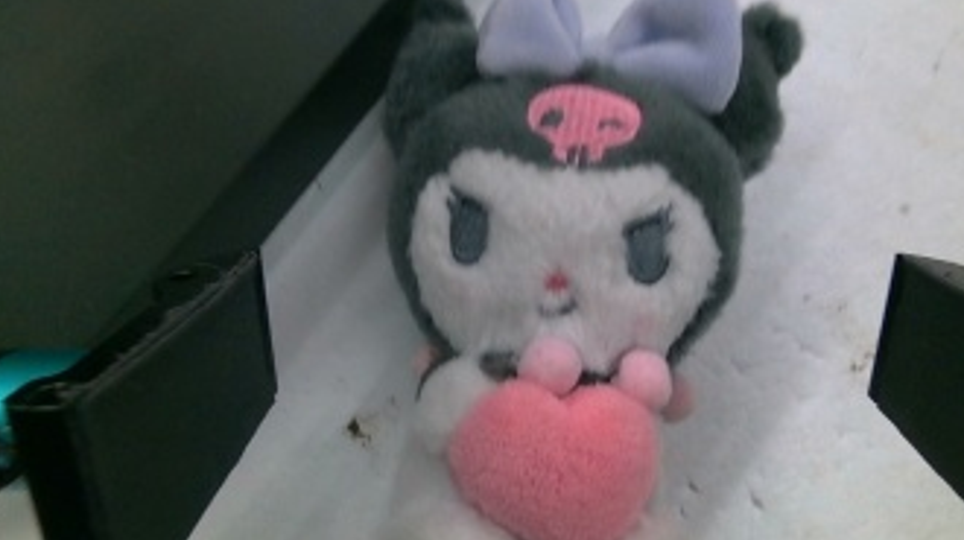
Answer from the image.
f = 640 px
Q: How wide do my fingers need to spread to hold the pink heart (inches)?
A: I'd put it at 1.1 inches.
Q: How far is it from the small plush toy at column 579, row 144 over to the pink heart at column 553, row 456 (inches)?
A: About 1.9 inches, straight-line.
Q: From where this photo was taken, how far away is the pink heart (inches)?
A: Roughly 3.4 inches from the viewpoint.
